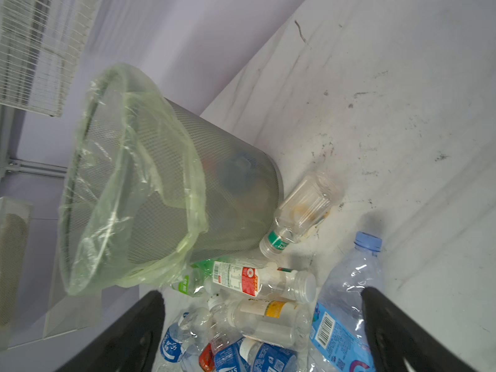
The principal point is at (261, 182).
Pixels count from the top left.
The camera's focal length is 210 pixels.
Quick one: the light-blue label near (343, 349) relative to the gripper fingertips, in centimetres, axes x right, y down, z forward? (10.3, 14.5, 16.3)
